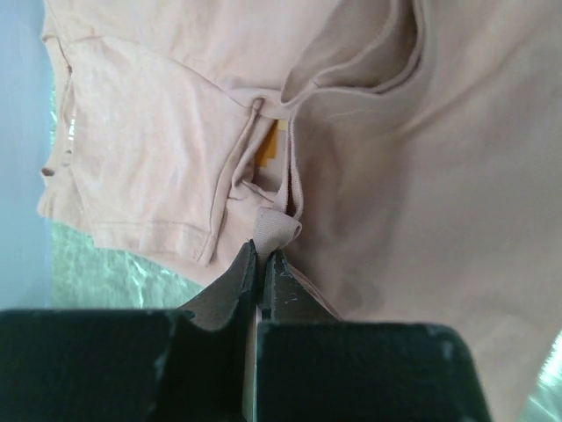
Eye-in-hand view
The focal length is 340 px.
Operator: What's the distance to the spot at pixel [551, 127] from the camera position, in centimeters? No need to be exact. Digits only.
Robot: 15
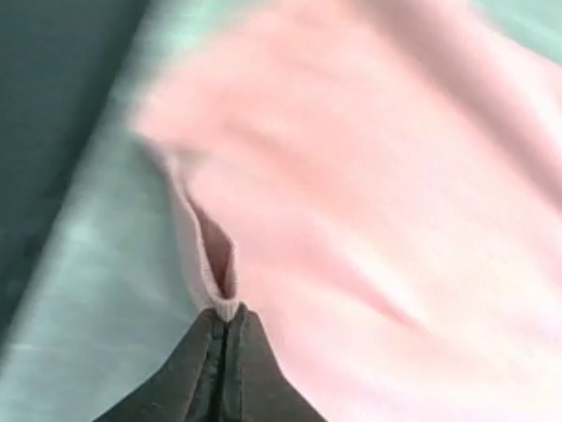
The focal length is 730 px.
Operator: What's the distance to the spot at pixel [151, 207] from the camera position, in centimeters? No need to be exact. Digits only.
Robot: 21
